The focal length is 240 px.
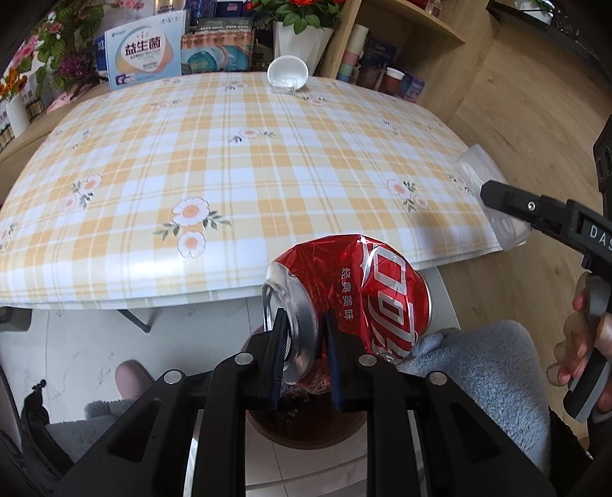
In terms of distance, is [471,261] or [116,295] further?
[471,261]

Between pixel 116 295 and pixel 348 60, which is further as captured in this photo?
pixel 348 60

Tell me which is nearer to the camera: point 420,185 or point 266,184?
point 266,184

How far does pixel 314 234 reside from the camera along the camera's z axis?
23.0 centimetres

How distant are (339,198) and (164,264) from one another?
0.197 metres

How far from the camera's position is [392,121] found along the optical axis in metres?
0.461

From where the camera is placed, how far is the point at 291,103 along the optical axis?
1.282 feet

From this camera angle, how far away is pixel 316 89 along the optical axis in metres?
0.470

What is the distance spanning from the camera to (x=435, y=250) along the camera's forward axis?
27.1cm

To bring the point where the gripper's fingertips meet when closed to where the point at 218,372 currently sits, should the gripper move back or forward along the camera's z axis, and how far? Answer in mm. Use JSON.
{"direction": "back", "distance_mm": 65}

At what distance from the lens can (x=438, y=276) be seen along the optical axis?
88.5cm

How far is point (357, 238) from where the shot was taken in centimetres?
14.4

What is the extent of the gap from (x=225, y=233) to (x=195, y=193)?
0.065 m

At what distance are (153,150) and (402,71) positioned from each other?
3.101ft

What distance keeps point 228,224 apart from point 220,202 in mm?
32

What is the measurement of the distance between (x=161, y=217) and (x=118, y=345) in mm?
594

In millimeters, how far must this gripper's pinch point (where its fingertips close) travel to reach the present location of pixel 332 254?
39

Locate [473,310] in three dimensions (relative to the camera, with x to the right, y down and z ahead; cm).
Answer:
(65.3, 21.6, 71.8)

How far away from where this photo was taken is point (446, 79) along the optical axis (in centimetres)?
55.9

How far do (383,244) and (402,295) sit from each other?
3.5cm

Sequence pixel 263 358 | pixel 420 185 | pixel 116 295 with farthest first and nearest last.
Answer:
1. pixel 420 185
2. pixel 116 295
3. pixel 263 358

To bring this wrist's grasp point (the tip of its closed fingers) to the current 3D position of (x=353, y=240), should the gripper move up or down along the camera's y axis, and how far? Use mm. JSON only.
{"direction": "up", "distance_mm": 43}

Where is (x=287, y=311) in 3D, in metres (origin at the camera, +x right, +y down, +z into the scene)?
(-0.008, 0.026, 0.107)

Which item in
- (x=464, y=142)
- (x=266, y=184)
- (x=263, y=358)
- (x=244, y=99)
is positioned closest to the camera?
(x=263, y=358)

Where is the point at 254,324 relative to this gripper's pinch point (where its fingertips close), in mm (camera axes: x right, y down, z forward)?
(-145, 167, 520)

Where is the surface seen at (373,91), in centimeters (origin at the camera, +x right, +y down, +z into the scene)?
(21.7, -50.8, 58.7)

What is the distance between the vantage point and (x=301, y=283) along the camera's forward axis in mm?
111
